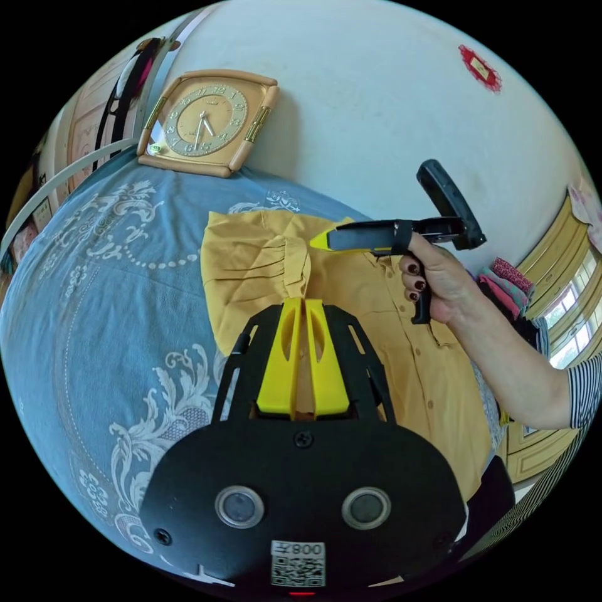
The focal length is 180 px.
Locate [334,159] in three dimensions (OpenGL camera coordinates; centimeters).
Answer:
(13.3, 61.1, -57.6)

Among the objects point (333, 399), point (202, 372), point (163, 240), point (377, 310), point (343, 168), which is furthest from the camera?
point (343, 168)

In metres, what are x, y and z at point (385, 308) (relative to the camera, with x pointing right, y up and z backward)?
(0.202, -0.004, -0.401)

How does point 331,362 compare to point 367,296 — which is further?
point 367,296

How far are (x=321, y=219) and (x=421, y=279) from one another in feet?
1.325

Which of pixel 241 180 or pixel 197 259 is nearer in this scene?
pixel 197 259

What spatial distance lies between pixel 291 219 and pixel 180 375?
15.79 inches

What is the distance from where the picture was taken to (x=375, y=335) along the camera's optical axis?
332 mm

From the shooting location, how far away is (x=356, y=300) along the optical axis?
0.367 meters

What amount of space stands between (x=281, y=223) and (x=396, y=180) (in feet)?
2.161

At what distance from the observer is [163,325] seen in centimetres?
18.9

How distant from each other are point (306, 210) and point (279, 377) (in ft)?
1.889

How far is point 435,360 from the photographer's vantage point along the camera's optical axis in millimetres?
370

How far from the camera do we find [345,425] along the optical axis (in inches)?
1.99

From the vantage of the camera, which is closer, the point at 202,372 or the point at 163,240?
the point at 202,372

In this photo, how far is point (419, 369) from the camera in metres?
0.331

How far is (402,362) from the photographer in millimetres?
326

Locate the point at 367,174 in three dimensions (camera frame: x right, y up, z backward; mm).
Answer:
(284, 583, -616)

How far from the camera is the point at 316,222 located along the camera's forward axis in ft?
1.510

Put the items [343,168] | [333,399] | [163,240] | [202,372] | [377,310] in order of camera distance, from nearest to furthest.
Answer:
[333,399], [202,372], [163,240], [377,310], [343,168]

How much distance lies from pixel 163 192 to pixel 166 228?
174 mm

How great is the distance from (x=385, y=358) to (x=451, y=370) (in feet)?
0.922

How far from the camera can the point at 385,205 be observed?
2.413 feet
